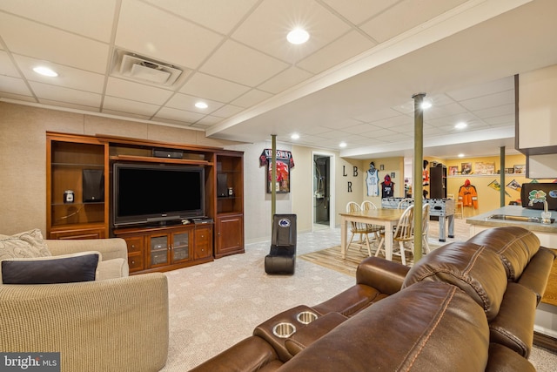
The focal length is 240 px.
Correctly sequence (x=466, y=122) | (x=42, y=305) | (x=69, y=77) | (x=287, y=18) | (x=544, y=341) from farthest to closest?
(x=466, y=122)
(x=69, y=77)
(x=544, y=341)
(x=287, y=18)
(x=42, y=305)

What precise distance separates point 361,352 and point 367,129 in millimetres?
4691

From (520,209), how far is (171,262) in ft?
18.7

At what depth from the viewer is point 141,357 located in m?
1.58

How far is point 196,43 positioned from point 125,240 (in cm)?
278

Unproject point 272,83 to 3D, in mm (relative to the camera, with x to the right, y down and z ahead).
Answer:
(-62, -1121, 2582)

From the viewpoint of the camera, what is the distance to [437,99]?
3072 millimetres

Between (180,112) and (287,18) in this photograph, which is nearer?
(287,18)

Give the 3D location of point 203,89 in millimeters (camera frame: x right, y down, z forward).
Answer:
(-864, -1108, 2715)

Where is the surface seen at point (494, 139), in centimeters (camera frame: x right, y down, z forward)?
(426, -91, 466)

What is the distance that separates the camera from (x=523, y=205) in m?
4.34

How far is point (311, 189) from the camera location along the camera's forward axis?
252 inches

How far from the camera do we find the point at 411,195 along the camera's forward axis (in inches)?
329

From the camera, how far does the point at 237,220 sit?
4.48 metres

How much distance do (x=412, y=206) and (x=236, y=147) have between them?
3479mm

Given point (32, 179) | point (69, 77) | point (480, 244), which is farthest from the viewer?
point (32, 179)

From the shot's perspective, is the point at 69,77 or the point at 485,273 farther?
the point at 69,77

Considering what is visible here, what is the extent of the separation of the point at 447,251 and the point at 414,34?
1.57 metres

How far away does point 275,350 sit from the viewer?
111cm

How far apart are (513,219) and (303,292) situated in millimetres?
2468

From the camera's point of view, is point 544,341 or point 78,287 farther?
point 544,341

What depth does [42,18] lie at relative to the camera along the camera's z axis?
61.7 inches

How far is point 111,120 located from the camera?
3645 mm
